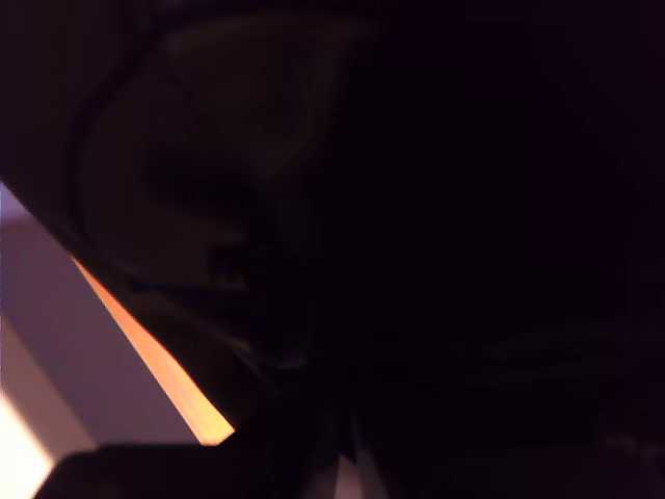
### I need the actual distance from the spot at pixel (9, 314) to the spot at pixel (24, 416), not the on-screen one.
Around 4.9cm, point to point.

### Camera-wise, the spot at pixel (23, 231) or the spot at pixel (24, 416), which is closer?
The spot at pixel (23, 231), it seems.

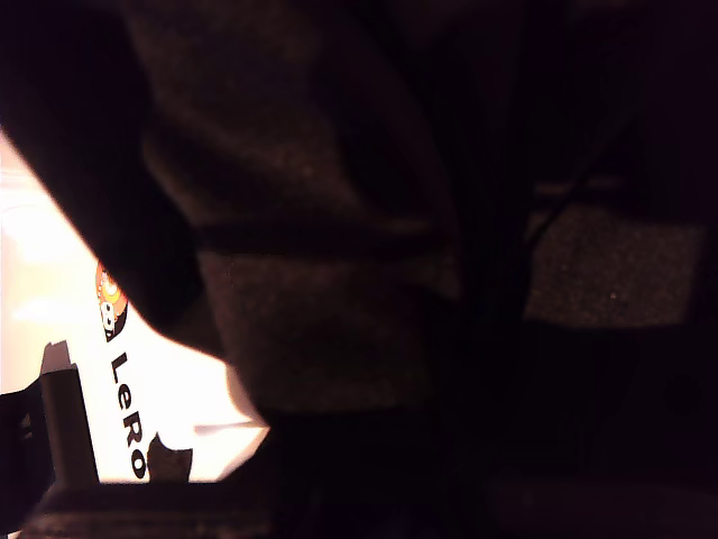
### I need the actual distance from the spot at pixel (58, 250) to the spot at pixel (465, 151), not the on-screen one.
Around 28.0cm, point to point.

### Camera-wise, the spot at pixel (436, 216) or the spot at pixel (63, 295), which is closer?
The spot at pixel (436, 216), it seems.

